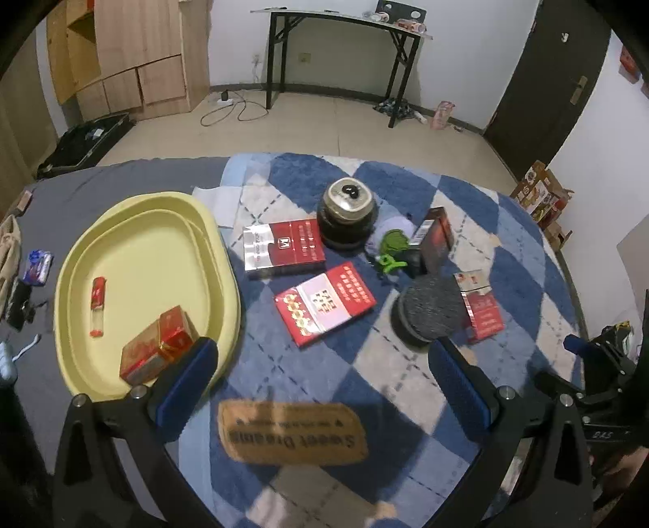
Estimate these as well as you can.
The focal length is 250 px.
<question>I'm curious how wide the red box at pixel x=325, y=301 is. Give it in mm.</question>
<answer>roughly 53 mm</answer>
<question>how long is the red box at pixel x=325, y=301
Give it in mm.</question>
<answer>roughly 88 mm</answer>
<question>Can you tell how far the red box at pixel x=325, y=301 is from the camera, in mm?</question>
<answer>roughly 240 mm</answer>
